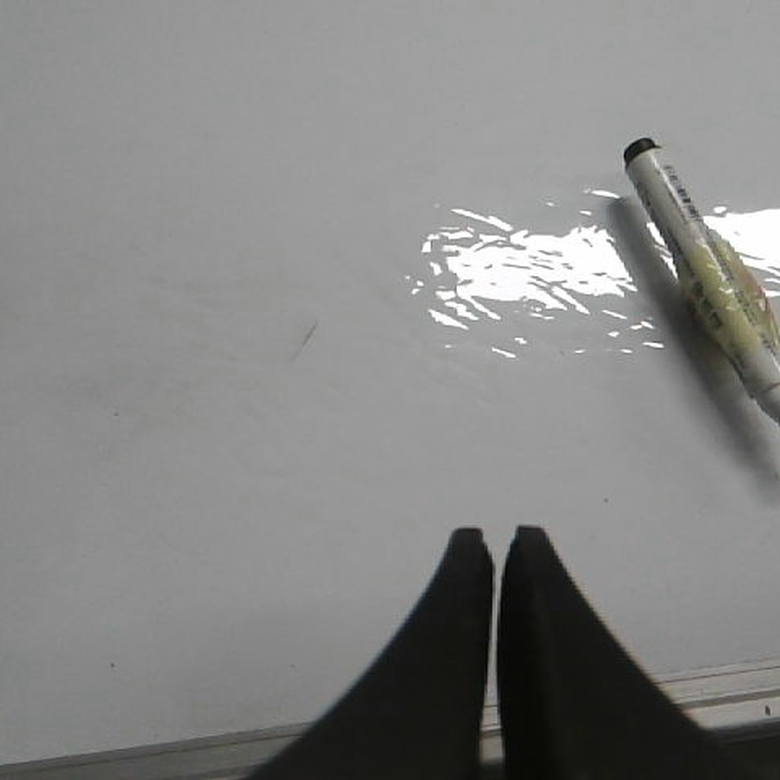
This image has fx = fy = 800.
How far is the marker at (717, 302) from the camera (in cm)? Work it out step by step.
Actual size ≈ 2.4 cm
Edges: (697, 316), (754, 278)
Apparent size = sqrt((754 - 697)^2 + (316 - 278)^2) = 69 px
Distance = focal length * actual size / apparent size = 800 * 2.4 / 69 = 27.8 cm
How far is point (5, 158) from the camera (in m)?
0.274
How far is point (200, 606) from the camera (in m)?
0.227
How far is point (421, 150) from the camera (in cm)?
29.3
